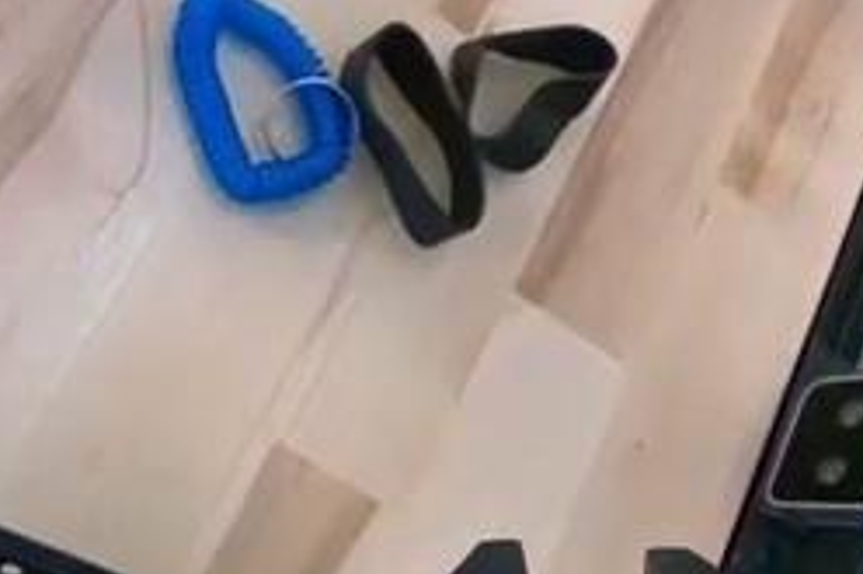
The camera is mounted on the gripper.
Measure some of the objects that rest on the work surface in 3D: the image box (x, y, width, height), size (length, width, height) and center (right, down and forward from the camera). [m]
black band: [338, 21, 149, 226]; [0.054, 0.023, 0.018]; [-0.005, -0.038, 0.300] m
black band: [449, 24, 170, 150]; [0.044, 0.036, 0.016]; [0.029, -0.052, 0.319] m

